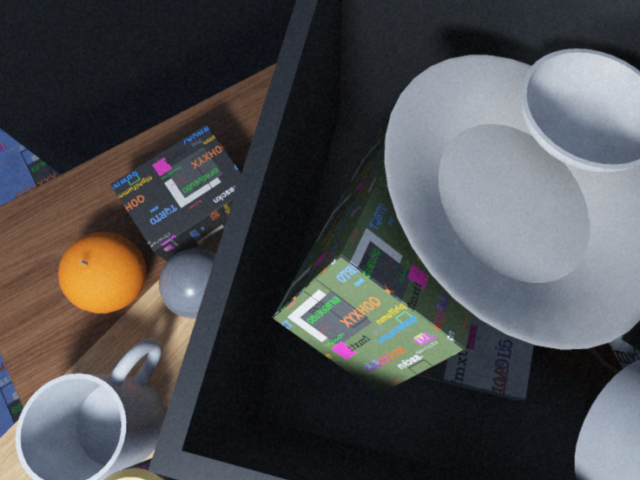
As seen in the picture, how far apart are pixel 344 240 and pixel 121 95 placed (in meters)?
0.748

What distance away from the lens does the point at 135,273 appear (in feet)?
1.388

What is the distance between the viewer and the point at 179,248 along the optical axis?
45.2cm

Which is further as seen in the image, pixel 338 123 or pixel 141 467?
pixel 338 123

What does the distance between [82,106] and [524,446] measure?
2.570 ft

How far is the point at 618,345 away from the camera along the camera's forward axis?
0.340 meters

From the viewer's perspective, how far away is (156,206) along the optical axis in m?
0.434

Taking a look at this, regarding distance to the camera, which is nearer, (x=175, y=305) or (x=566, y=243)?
(x=566, y=243)

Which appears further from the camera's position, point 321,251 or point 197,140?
point 197,140

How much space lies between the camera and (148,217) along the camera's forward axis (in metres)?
0.432

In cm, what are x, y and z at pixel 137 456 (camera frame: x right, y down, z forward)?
(-13.3, 15.8, 39.4)

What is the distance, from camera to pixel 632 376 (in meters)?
0.238

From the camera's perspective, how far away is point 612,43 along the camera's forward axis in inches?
12.81

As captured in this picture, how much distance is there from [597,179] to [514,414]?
0.205 m

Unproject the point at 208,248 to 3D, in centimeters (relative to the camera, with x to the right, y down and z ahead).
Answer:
(-9.7, 0.8, 47.1)

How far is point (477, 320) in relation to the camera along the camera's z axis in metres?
0.400

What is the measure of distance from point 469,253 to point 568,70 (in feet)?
0.460
